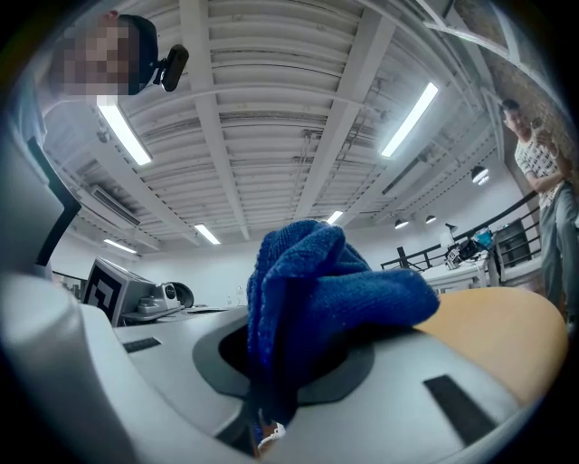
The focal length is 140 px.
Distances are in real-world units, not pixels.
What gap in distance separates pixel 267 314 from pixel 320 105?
2.109 m

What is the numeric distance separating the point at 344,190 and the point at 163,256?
5.530 m

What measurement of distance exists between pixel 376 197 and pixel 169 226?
5.228 m

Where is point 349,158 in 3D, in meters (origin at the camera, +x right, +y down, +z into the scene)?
(1.128, -1.345, 2.228)

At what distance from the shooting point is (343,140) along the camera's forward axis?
154.0 cm

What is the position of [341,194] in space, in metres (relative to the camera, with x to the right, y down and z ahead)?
(1.348, -0.933, 3.286)

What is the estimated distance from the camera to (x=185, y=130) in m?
1.271

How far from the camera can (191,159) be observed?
1.687 m

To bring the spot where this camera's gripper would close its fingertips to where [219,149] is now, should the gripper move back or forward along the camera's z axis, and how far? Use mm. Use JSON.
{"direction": "forward", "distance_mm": 1384}

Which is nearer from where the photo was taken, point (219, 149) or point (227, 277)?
point (219, 149)

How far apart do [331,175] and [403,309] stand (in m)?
2.918

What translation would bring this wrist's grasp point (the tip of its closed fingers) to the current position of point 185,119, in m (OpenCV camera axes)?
(-1.240, -1.415, 1.040)

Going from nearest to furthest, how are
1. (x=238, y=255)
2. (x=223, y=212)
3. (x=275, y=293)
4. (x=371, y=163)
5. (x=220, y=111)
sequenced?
1. (x=275, y=293)
2. (x=220, y=111)
3. (x=371, y=163)
4. (x=223, y=212)
5. (x=238, y=255)

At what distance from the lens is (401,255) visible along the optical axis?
9.909 feet

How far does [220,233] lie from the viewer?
390.9 centimetres

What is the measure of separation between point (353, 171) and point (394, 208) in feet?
7.404

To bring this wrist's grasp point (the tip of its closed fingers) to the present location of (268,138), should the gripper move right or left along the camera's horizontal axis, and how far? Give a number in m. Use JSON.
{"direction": "left", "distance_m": 0.273}

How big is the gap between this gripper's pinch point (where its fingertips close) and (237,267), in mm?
3858

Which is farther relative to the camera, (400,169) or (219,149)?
(400,169)

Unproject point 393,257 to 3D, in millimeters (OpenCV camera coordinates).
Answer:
(3424, 874, 3804)

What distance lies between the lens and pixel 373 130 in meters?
1.701

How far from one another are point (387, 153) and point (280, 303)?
2283mm

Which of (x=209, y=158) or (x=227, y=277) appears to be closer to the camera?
(x=209, y=158)

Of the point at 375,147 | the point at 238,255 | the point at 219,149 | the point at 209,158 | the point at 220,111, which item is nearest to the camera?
the point at 220,111

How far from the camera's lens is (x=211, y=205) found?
9.108 feet

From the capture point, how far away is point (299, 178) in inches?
100.16

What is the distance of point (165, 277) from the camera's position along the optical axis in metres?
3.103
